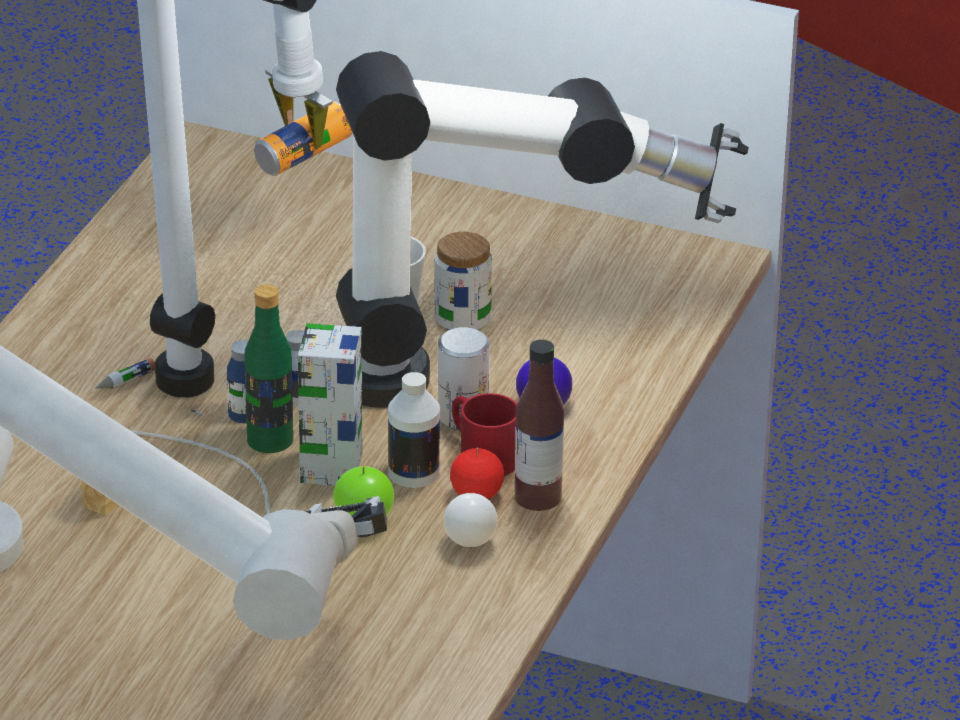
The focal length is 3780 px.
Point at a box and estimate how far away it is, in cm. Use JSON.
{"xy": [329, 402], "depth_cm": 472.0}
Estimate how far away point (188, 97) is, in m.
5.49
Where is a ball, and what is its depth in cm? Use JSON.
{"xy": [470, 520], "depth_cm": 465.1}
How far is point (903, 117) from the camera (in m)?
7.12
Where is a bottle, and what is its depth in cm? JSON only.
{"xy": [268, 377], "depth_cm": 478.2}
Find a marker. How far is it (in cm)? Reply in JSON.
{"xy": [127, 374], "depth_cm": 496.3}
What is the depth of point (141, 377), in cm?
498.4
